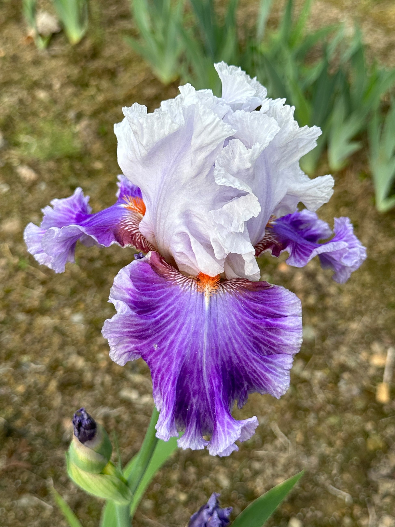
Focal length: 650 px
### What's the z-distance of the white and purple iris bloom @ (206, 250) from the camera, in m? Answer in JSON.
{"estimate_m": 0.263}

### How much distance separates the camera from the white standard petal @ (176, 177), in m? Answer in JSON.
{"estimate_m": 0.254}

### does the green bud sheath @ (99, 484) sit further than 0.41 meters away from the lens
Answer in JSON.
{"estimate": false}

